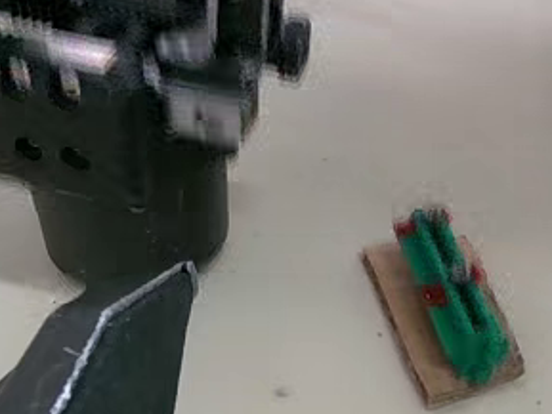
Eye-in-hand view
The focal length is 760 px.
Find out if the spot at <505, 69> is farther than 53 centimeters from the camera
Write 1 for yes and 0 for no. 0
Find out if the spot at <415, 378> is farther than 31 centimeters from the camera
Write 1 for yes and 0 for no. 0
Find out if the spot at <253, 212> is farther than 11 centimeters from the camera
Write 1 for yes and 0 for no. 1
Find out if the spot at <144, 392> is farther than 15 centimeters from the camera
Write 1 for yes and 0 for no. 0
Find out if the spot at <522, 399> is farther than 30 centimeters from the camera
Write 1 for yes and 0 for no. 0
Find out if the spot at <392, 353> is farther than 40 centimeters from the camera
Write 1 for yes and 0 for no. 0
